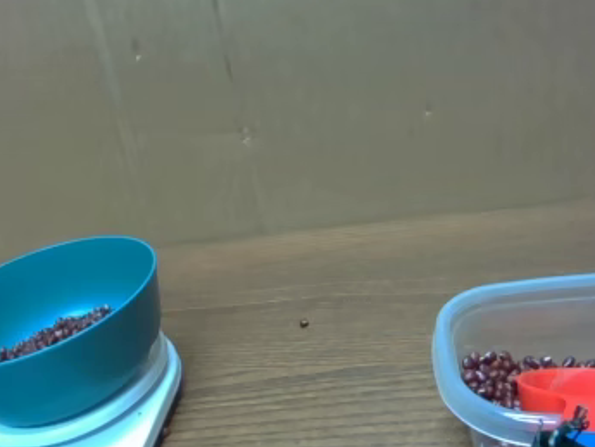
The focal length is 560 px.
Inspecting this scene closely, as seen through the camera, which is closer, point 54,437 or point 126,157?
point 54,437

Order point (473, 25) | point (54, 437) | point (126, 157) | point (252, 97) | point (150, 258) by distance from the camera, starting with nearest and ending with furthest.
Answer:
point (54, 437)
point (150, 258)
point (473, 25)
point (252, 97)
point (126, 157)

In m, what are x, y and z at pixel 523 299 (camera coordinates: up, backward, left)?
(-0.044, -0.328, -0.129)

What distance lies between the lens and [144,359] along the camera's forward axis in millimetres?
363

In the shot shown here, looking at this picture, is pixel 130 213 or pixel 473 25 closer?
pixel 473 25

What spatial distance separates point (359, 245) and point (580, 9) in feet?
0.948

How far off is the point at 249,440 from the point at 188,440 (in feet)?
0.137

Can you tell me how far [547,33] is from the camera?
21.02 inches

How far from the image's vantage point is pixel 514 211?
59.1cm

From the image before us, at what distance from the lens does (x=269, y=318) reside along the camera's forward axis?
482 mm

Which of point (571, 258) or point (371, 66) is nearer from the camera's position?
point (571, 258)

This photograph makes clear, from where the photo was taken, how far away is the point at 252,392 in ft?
1.294

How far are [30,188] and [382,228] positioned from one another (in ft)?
1.420

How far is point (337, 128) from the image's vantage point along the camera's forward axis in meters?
0.596

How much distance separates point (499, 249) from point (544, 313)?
0.653 feet

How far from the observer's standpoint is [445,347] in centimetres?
28.7

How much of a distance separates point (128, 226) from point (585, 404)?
0.552 metres

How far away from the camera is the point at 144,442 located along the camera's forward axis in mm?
334

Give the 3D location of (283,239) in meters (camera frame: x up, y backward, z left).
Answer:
(-0.018, -0.632, 0.017)

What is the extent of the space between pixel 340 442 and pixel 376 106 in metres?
0.354

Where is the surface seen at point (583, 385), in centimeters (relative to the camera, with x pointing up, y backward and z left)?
(-7.9, -27.7, -13.8)

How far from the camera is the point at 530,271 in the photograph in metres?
0.479

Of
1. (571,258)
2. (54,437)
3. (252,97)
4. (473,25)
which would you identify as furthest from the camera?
(252,97)
